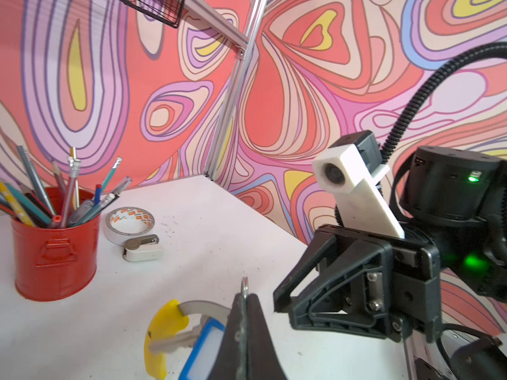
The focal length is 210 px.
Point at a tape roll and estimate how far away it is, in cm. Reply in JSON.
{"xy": [130, 222], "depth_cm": 46.6}
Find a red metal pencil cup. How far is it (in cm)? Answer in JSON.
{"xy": [56, 255], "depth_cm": 26.3}
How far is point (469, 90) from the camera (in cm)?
47.3
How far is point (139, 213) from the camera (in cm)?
47.8
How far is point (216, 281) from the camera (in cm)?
41.4
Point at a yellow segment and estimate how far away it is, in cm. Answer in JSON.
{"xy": [324, 20], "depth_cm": 60.1}
